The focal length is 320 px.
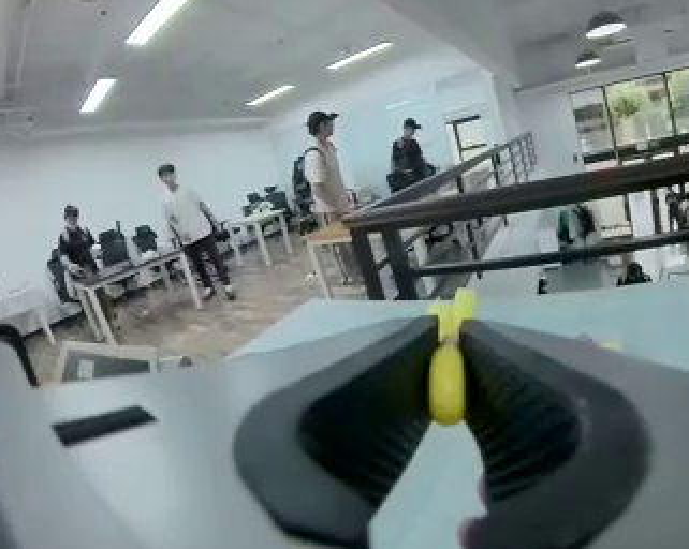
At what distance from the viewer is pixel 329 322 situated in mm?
1035

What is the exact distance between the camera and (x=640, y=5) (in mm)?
2820

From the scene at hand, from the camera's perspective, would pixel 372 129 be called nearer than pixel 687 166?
No

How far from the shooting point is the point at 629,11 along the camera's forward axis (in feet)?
10.008

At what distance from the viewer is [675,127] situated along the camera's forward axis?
3543 millimetres

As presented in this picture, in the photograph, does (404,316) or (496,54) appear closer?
(404,316)

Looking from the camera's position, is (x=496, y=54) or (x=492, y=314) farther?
(x=496, y=54)

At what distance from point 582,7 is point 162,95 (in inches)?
306.20

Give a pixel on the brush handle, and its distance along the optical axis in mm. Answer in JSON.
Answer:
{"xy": [445, 378], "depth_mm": 102}

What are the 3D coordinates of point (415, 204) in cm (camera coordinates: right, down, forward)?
(21.9, -21.6, 100.5)

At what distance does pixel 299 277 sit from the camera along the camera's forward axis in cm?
432.1

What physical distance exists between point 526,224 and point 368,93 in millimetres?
3526

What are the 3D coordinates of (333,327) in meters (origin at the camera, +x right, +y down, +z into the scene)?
(-0.032, 0.152, 1.004)

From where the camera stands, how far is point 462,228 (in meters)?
2.195

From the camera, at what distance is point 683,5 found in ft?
7.327

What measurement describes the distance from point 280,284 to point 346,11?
3805 millimetres

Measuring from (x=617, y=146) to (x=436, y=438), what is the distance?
6725 mm

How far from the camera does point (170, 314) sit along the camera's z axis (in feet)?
13.704
